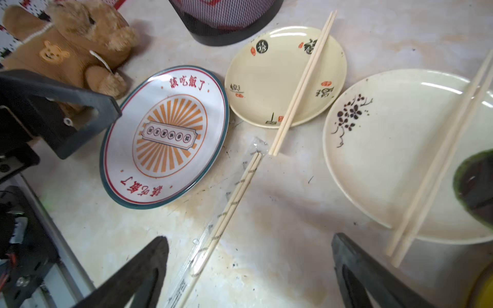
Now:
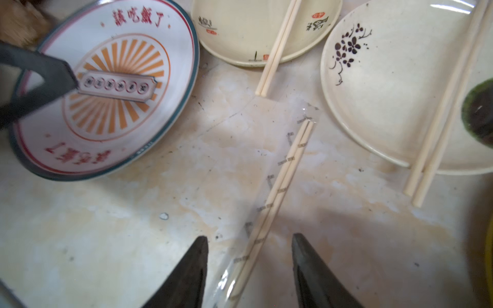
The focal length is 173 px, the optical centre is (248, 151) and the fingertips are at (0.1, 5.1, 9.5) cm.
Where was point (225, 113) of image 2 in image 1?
[246, 162]
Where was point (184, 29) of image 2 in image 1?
[219, 94]
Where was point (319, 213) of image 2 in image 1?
[317, 257]
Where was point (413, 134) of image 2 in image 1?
[401, 198]
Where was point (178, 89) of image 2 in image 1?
[213, 141]
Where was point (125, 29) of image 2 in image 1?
[177, 91]
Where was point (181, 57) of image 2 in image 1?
[215, 115]
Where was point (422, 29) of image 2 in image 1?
[420, 100]
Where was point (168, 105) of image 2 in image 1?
[206, 153]
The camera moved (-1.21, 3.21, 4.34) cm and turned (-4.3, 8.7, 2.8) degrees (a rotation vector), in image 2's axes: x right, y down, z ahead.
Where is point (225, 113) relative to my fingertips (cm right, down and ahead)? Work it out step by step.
In image 1: (246, 162)
Lens distortion: small, but non-square pixels can throw off triangulation
Depth ≈ 16.6 cm
Right of the camera = (x − centre x) × depth / focal length = (225 − 248) × 16.6 / 173 = -2.2 cm
Down from the camera = (y − centre y) × depth / focal length = (113 − 151) × 16.6 / 173 = -3.6 cm
Offset = (right, down, depth) − fingertips = (-2.2, -3.6, 16.6) − (0.1, 5.1, 9.5) = (-2.3, -8.7, 7.1) cm
Would closing now pinch that exact spot? no
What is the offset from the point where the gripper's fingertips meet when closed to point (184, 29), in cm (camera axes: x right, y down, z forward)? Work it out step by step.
In image 1: (219, 94)
Lens distortion: small
With the camera's turn undone = (219, 94) rotated by (4.3, -8.7, -2.8) degrees = (186, 79)
Parallax in y = 79 − 29 = 50 px
Pixels from centre = 79 − 151 = -72 px
Depth = (focal length × move down − pixels from centre × move ahead) / parallax = (173 × 3.21 − (-72) × 4.34) / 50 = (555.33 − (-312.48)) / 50 = 867.81 / 50 = 17.4 cm
Right of the camera ≈ -6.4 cm
Down from the camera ≈ -11.5 cm
Offset = (right, down, depth) − fingertips = (-6.4, -11.5, 17.4) − (0.1, 5.1, 9.5) = (-6.5, -16.6, 7.9) cm
Would closing now pinch that exact spot? no
